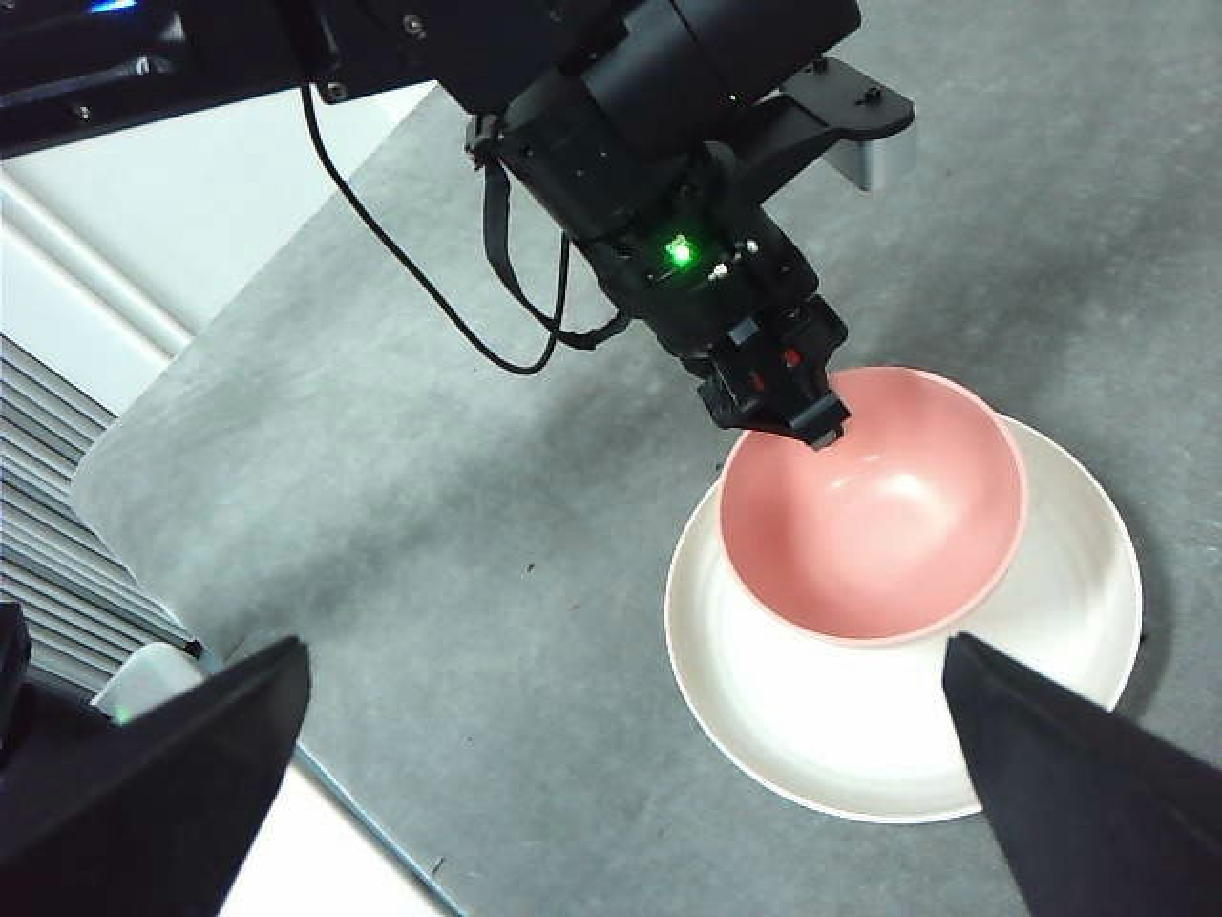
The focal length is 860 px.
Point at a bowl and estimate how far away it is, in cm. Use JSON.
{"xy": [875, 535], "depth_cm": 38.9}
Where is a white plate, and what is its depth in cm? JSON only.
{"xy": [842, 726], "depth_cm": 37.4}
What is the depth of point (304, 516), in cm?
60.3
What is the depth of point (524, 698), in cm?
45.1
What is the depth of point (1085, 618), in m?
0.363
